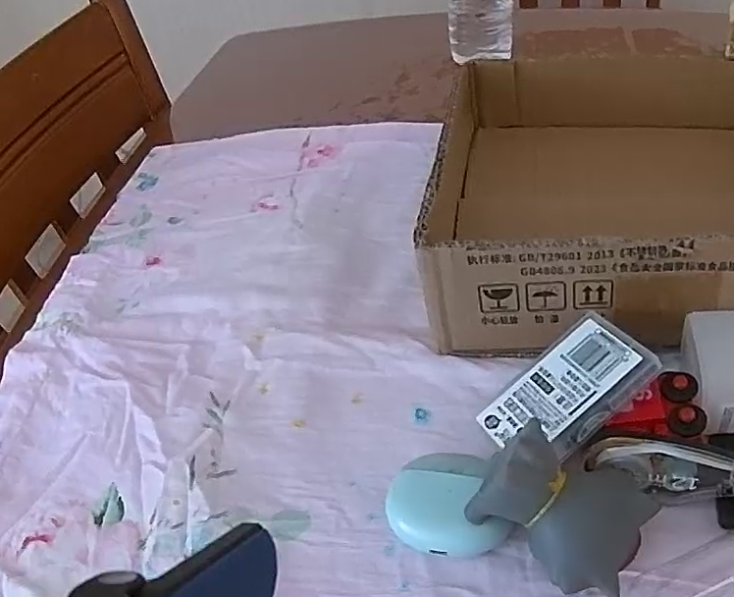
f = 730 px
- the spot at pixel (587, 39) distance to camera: 718 mm
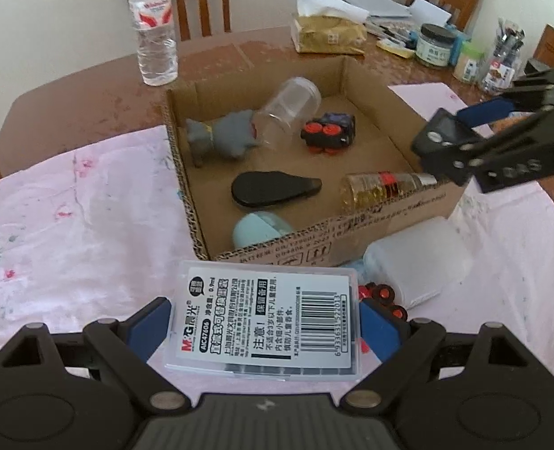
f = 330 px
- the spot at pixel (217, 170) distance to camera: 343 mm
